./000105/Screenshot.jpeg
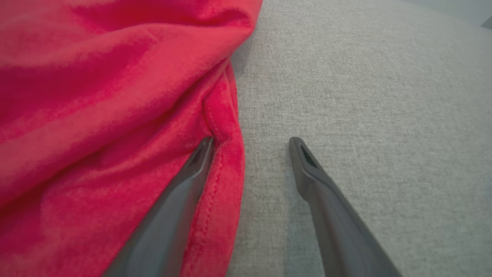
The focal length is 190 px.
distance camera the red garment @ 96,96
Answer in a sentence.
From the viewpoint of this photo, the red garment @ 96,96 is 2.8 inches away.
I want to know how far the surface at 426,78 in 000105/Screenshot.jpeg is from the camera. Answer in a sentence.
The photo places the surface at 426,78 in 000105/Screenshot.jpeg at a depth of 5.7 inches.
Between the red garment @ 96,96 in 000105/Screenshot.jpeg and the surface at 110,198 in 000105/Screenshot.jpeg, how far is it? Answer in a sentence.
The 3D distance between the surface at 110,198 in 000105/Screenshot.jpeg and the red garment @ 96,96 in 000105/Screenshot.jpeg comes to 1.6 inches.
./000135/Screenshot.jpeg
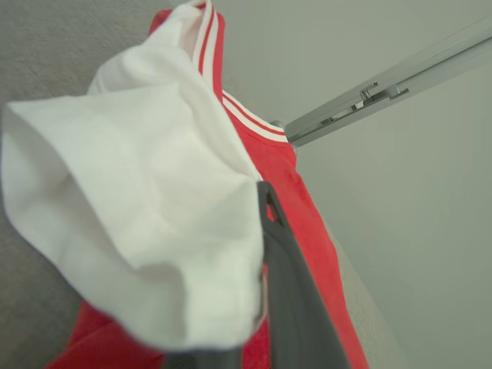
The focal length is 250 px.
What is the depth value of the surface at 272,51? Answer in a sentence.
The camera's distance to the surface at 272,51 comes out to 18.3 inches.
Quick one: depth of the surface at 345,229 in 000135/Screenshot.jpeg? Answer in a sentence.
Along the camera's viewing axis, the surface at 345,229 in 000135/Screenshot.jpeg is 24.6 inches out.
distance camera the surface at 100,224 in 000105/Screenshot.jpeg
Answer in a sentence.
The depth of the surface at 100,224 in 000105/Screenshot.jpeg is 2.8 inches.
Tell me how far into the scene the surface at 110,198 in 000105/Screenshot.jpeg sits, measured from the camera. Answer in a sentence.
The surface at 110,198 in 000105/Screenshot.jpeg has a depth from the camera of 2.9 inches.
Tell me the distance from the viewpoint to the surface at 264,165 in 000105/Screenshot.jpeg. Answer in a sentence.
The surface at 264,165 in 000105/Screenshot.jpeg is at a depth of 3.7 inches.
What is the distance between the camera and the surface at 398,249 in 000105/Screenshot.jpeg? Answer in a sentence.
Relative to the camera, the surface at 398,249 in 000105/Screenshot.jpeg sits at a depth of 3.5 inches.
